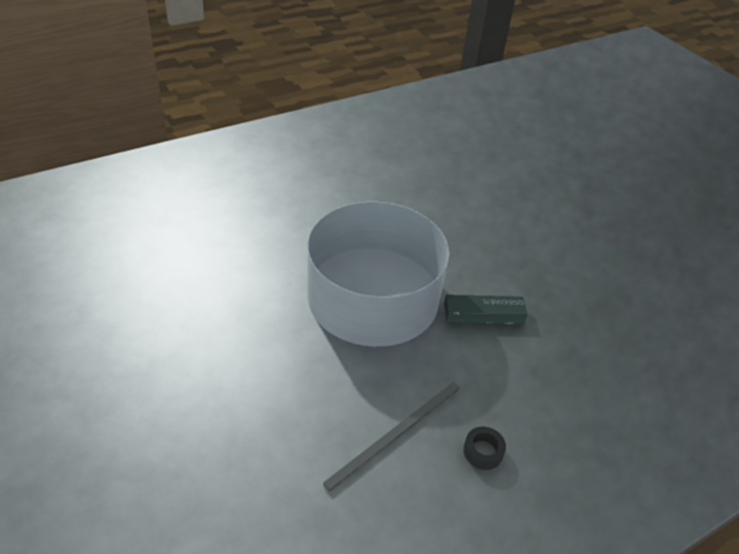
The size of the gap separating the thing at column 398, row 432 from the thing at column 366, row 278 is 0.09 m.
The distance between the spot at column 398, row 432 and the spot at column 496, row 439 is 0.12 m.
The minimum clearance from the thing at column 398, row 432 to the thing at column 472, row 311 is 0.11 m.
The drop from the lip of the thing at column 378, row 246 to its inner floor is 0.09 m.
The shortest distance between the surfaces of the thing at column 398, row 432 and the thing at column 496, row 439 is 0.06 m.
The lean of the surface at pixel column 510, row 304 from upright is 90 deg.
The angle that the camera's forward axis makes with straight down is 46 deg.
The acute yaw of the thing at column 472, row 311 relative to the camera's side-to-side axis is 2 deg.
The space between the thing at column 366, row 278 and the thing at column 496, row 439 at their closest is 0.17 m.
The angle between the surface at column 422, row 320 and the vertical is 1 deg.
